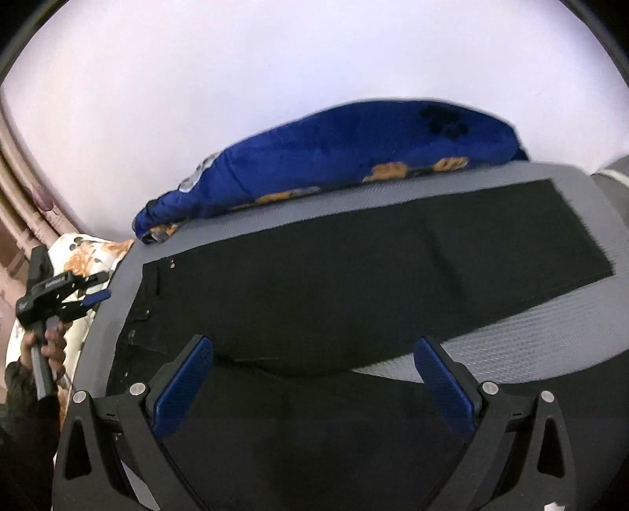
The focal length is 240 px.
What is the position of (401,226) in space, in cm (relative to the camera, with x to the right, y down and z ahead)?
(10.7, -4.8, 27.9)

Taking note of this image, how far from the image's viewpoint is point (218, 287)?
311 mm

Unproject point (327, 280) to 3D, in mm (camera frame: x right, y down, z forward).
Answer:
(15, 15, 265)

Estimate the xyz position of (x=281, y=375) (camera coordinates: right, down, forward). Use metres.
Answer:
(-0.030, 0.101, 0.208)

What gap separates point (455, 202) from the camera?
0.27 metres

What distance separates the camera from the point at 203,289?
0.32 metres

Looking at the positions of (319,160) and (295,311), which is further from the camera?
(319,160)

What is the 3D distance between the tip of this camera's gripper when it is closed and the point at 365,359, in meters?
0.09

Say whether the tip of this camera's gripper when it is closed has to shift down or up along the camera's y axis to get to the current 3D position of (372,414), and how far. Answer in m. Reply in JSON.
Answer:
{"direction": "down", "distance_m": 0.082}

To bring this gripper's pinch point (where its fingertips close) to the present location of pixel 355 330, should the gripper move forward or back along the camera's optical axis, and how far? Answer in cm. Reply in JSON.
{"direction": "forward", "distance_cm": 8.9}

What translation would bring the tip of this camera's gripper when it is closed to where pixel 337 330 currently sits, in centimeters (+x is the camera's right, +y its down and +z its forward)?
(2.2, 2.4, 9.4)

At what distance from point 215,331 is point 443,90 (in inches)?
19.83

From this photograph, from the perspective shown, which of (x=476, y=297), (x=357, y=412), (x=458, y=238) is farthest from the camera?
(x=458, y=238)

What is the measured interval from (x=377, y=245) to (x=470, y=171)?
217 millimetres

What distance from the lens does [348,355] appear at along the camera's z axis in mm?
204

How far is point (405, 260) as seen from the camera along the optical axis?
0.25 m

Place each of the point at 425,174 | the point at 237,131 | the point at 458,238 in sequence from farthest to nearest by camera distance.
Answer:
1. the point at 237,131
2. the point at 425,174
3. the point at 458,238

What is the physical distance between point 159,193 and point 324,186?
0.47 meters

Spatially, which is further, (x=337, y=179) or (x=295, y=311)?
(x=337, y=179)

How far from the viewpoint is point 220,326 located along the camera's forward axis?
0.862ft

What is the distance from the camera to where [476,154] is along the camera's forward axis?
27.7 centimetres

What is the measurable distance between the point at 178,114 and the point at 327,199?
0.38 metres

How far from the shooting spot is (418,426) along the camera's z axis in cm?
14.5

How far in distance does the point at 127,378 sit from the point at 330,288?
0.32 meters

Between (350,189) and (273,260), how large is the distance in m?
0.16

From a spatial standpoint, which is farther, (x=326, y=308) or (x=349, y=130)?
(x=349, y=130)

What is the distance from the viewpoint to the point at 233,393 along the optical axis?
0.21m
